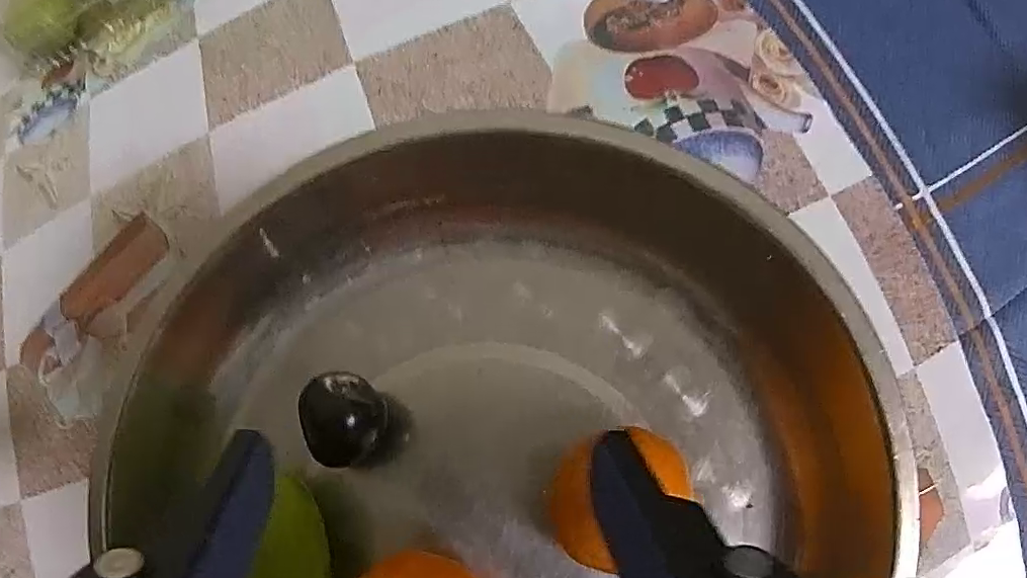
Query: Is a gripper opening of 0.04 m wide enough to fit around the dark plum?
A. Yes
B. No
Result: A. Yes
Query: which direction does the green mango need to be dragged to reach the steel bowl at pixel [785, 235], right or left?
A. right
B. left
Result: A. right
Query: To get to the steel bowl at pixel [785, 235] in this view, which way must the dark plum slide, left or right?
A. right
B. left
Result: A. right
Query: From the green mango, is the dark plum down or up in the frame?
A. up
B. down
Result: A. up
